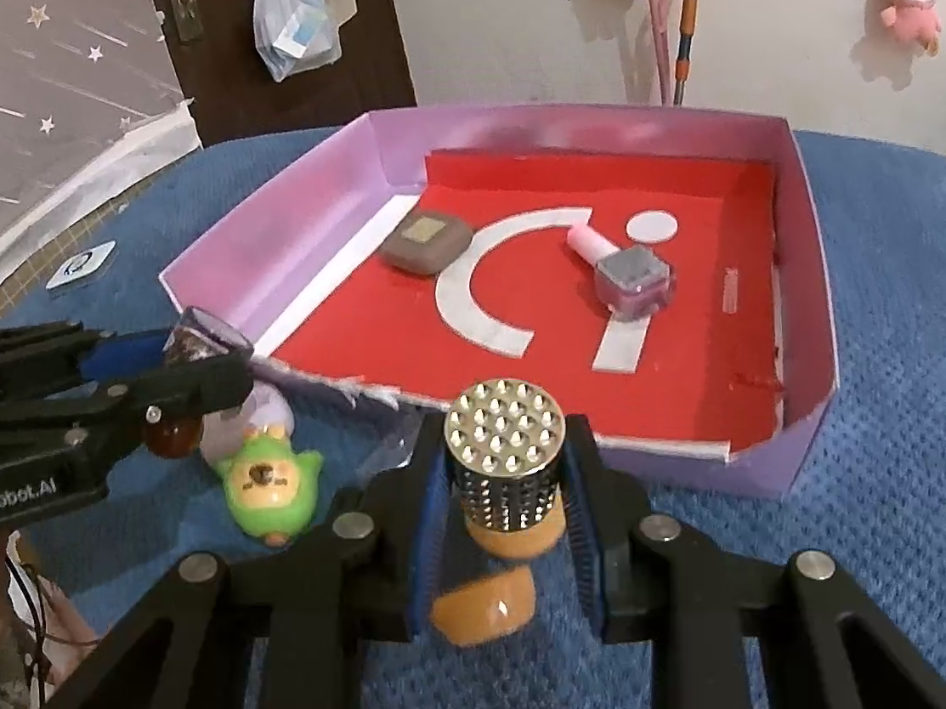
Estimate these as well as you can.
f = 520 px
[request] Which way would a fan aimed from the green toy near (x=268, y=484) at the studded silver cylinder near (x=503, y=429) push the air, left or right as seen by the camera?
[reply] Right.
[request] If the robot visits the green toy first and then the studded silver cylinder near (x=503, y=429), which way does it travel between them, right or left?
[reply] Right.
